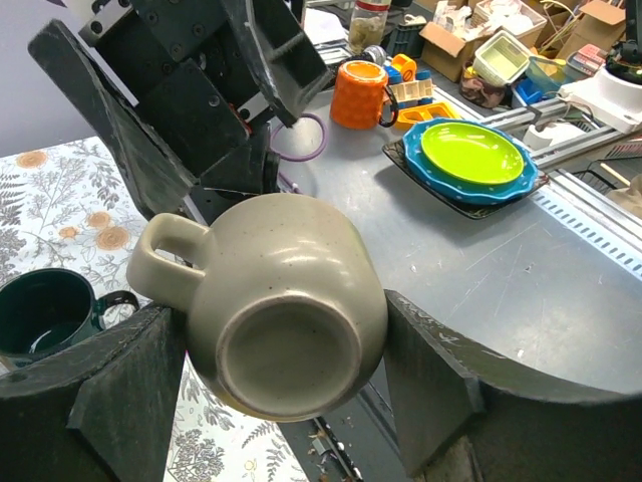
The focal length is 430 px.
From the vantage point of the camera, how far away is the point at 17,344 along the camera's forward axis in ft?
1.21

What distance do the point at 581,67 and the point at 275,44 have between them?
8.741ft

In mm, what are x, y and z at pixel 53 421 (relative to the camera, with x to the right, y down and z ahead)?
(-38, 26, 58)

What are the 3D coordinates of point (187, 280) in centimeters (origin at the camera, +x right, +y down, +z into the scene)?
(-3.7, 1.1, 11.5)

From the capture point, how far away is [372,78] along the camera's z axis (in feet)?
2.30

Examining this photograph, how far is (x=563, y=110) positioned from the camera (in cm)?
86.4

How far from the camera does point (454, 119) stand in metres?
0.71

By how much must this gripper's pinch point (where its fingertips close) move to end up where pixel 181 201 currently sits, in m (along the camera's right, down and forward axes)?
(-0.052, -0.038, 0.046)

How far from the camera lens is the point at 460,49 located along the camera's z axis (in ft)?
8.60

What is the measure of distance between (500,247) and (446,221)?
0.251 feet

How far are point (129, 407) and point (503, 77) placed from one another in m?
2.81

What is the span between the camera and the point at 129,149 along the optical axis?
0.594 ft

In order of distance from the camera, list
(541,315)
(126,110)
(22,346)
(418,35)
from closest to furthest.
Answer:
(126,110), (22,346), (541,315), (418,35)

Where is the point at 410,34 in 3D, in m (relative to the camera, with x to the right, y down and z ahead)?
(0.562, -1.303, 2.770)

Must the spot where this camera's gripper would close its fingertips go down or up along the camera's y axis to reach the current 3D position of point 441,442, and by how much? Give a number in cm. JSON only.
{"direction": "down", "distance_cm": 2.0}

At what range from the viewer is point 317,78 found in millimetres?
207

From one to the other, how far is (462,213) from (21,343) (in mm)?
534

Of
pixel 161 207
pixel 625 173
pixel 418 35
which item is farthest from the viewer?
pixel 418 35

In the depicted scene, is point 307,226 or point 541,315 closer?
point 307,226

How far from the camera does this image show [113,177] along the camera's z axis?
0.59 meters

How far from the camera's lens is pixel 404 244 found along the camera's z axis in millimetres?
571

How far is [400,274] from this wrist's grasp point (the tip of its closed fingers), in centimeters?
40.2

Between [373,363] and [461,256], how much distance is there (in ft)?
1.56

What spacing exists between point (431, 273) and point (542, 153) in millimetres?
367

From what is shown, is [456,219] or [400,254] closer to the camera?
[400,254]

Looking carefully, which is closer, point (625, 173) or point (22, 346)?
point (22, 346)

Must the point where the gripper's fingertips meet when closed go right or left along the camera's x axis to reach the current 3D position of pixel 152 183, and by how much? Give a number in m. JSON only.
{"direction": "left", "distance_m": 0.060}
